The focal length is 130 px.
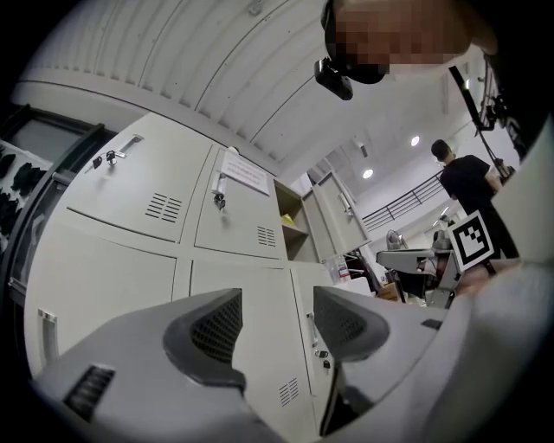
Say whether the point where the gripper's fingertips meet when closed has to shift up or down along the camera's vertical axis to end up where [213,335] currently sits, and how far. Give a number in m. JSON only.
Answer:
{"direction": "down", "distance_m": 0.020}

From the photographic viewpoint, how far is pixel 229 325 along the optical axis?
0.280ft

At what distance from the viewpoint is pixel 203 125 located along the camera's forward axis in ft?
3.44

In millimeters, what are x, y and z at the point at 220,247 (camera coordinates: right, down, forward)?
(-133, 60, 288)

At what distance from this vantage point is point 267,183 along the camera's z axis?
58.3 centimetres

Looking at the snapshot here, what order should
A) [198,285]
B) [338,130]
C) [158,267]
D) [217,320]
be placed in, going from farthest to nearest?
[338,130], [198,285], [158,267], [217,320]

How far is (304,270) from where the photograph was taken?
46.1 centimetres

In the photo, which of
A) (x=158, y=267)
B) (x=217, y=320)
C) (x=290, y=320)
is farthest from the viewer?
(x=290, y=320)

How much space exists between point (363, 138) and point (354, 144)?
386mm

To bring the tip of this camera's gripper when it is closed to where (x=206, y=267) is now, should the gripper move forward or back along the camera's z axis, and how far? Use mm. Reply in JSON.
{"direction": "forward", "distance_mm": 132}

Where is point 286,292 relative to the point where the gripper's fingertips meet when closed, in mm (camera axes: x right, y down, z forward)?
(18, 156, 242)

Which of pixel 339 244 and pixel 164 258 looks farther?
pixel 339 244

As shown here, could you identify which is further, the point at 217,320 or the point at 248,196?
the point at 248,196

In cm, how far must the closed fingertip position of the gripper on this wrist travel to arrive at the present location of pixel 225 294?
5.3

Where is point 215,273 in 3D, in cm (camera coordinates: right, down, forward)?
(-13.0, 11.1, 24.8)

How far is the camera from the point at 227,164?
44.5 cm

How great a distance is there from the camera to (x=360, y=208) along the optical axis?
18.635ft

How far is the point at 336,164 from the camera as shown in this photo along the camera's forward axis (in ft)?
14.14

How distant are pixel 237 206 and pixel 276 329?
35.6 centimetres

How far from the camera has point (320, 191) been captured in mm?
685

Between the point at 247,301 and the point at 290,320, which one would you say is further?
the point at 290,320

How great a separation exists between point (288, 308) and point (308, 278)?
0.514 feet

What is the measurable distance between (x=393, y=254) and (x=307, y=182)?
106.91 inches

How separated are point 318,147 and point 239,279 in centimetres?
155.0

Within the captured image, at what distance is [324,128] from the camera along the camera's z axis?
1272 millimetres

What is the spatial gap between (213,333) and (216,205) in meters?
0.32

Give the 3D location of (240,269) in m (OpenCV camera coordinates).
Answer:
(-0.088, 0.115, 0.294)
